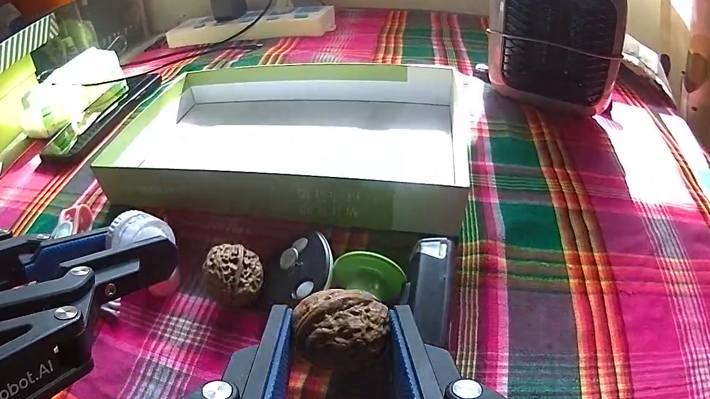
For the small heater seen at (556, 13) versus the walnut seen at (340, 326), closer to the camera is the walnut.
